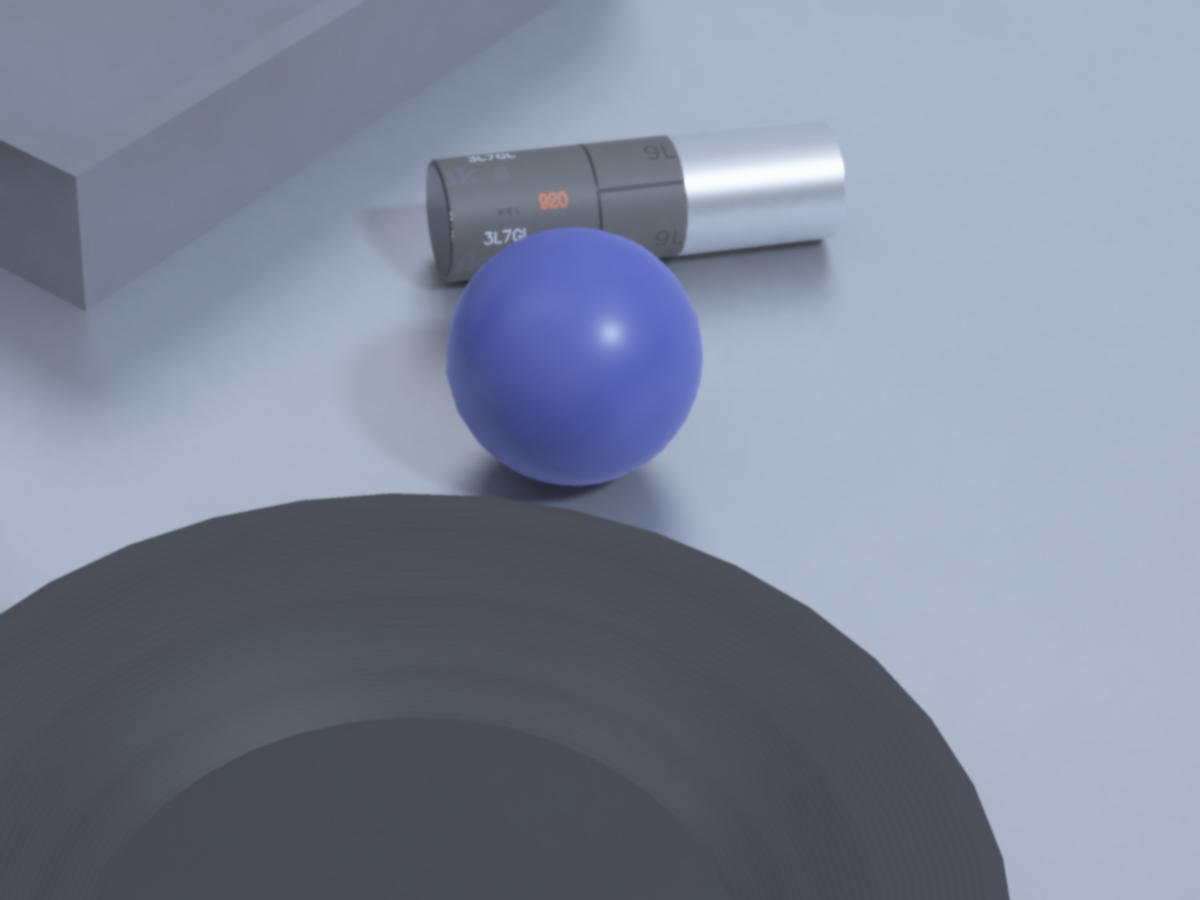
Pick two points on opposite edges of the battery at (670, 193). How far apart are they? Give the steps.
Physical span ≈ 7.2 cm
Endpoints: (428, 222), (844, 173)
Span in the image = √((844 - 428)² + (222 - 173)²) = 419 px
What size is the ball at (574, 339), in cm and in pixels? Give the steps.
Physical span ≈ 3.9 cm
Endpoints: (574, 228), (574, 484)
Span in the image = 484 - 228 = 256 px
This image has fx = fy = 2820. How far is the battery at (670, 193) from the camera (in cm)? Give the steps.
Distance = focal length · physical span / span in the image = 2820 · 7.2 / 419 = 48.5 cm
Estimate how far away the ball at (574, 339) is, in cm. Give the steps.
Distance = focal length · physical span / span in the image = 2820 · 3.9 / 256 = 43.0 cm
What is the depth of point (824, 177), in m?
0.485
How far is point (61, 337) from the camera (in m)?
0.466
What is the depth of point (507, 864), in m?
0.375
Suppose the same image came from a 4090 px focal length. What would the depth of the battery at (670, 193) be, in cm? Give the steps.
Distance = focal length · physical span / span in the image = 4090 · 7.2 / 419 = 70.3 cm
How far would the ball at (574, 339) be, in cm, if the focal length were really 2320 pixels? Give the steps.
Distance = focal length · physical span / span in the image = 2320 · 3.9 / 256 = 35.3 cm
